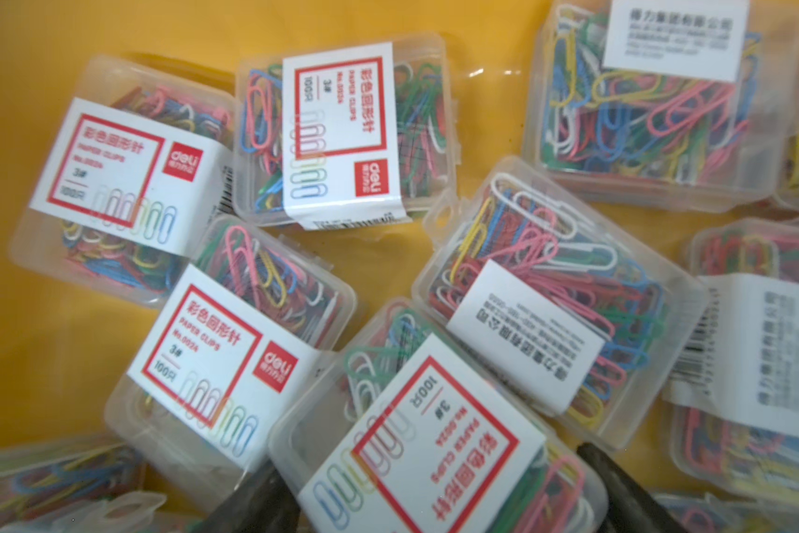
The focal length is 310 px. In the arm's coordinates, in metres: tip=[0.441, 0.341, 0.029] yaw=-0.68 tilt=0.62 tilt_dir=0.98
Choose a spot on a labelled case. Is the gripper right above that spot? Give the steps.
Labelled case: at (647, 156)
Going straight down, the gripper lands at: (441, 459)
Gap right in the picture ≈ 0.059 m
Gap up in the picture ≈ 0.083 m
Picture right, in the arm's axes = (cos(yaw), sin(yaw)) = (cos(-0.68), sin(-0.68)) = (0.778, -0.629)
Picture up, in the arm's axes = (-sin(yaw), cos(yaw)) = (0.629, 0.778)
Move = gap right × picture right + gap up × picture up = 0.059 × (0.778, -0.629) + 0.083 × (0.629, 0.778) = (0.098, 0.027) m
Target = tip + move = (0.441, 0.341) + (0.098, 0.027) = (0.539, 0.368) m
Length of the move = √(0.098² + 0.027²) = 0.102 m
Lined up (within 0.02 m)? 0.102 ≥ 0.02, so no
